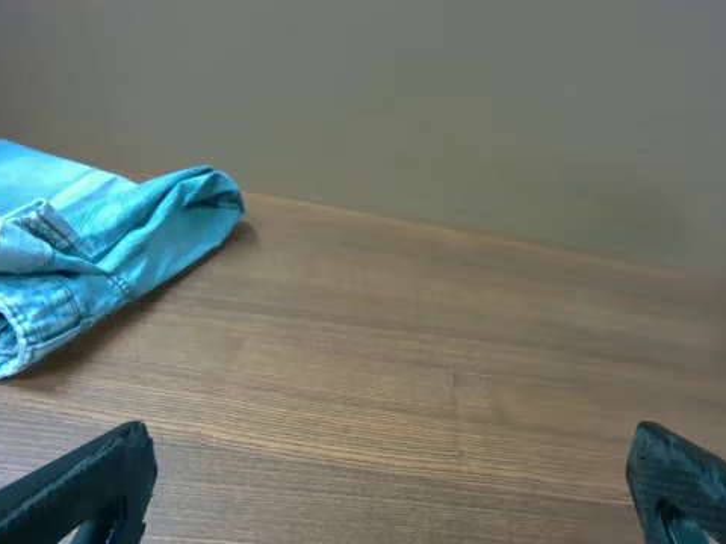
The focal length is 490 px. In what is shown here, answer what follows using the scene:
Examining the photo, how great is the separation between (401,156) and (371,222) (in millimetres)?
87

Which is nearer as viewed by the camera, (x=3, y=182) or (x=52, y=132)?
(x=3, y=182)

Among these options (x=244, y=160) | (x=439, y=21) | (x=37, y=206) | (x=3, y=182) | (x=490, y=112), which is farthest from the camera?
(x=244, y=160)

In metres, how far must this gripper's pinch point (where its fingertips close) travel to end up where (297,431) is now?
0.231

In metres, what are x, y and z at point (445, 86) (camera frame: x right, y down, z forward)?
(0.092, -0.206, 0.540)

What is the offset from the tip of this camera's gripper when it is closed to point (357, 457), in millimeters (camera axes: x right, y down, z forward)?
(-8, 80, 206)

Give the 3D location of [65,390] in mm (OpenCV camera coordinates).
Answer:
(-182, 73, 312)

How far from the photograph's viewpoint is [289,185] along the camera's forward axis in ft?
2.022

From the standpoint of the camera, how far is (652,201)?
0.589 metres

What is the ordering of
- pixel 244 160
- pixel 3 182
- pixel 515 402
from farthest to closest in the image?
1. pixel 244 160
2. pixel 3 182
3. pixel 515 402

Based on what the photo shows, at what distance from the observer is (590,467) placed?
31.9 centimetres

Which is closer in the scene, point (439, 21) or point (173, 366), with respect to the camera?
point (173, 366)

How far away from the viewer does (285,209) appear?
1.939 ft

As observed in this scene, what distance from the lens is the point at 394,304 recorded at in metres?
0.455

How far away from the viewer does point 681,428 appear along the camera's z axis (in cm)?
36.5

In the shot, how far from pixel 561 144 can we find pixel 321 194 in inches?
11.63

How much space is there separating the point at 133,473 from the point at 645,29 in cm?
60.0

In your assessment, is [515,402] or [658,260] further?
[658,260]

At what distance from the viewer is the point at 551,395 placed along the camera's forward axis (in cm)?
37.7

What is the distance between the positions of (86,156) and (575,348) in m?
0.600

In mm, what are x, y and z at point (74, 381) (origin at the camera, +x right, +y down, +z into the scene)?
(-181, 69, 319)

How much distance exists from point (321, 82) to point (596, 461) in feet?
1.500

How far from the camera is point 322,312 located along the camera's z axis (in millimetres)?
426

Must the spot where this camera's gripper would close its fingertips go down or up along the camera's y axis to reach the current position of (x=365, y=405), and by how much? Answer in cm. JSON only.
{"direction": "down", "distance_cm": 5.8}

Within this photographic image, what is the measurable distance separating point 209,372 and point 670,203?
57.0 centimetres

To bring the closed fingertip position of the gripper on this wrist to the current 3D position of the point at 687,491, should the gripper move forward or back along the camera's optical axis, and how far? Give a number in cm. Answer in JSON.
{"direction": "back", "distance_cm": 2.2}

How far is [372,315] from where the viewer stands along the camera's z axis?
17.12 inches
